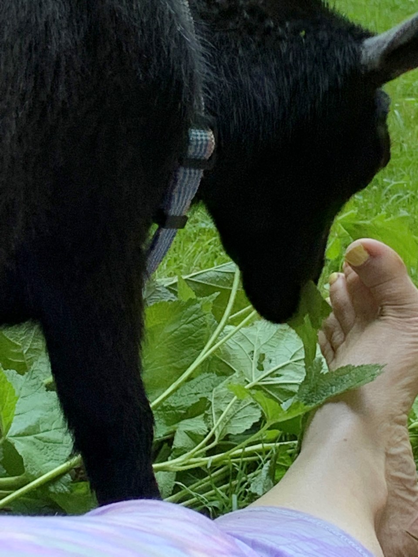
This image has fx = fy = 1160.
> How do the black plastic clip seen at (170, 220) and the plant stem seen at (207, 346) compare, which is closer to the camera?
the black plastic clip
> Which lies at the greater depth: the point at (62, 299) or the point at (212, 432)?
the point at (212, 432)
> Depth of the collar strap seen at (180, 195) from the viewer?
about 0.903 metres
